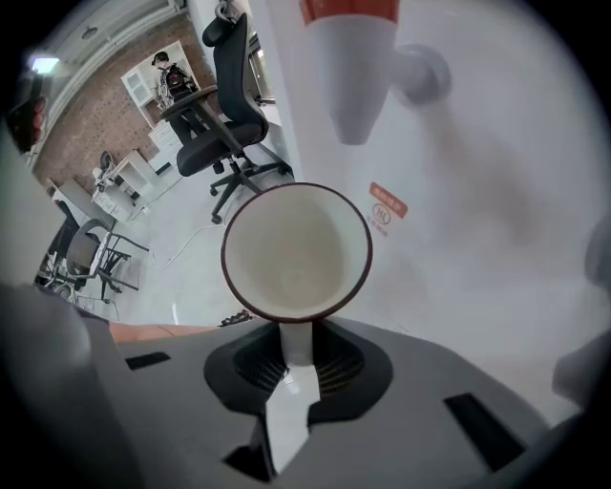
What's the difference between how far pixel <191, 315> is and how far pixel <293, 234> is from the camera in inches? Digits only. 22.4
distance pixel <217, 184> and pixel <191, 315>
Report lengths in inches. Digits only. 39.0
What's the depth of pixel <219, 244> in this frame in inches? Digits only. 33.8
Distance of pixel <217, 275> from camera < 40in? yes
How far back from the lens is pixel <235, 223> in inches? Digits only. 3.5
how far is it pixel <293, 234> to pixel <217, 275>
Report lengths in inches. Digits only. 33.2
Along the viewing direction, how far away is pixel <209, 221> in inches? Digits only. 38.7
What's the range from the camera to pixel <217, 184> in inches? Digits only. 41.2
